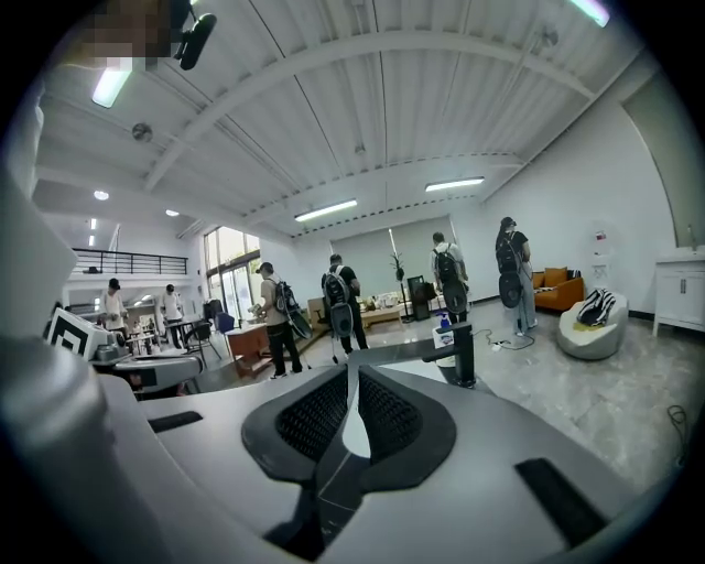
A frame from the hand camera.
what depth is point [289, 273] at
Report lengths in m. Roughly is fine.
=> ~4.7 meters
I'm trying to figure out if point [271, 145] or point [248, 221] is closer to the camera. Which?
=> point [271, 145]
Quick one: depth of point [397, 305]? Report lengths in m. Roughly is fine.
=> ~4.2 meters
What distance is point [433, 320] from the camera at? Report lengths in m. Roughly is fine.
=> ~3.5 meters
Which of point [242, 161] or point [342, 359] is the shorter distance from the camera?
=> point [242, 161]
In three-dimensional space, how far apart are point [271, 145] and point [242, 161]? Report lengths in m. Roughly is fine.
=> ~0.4 meters
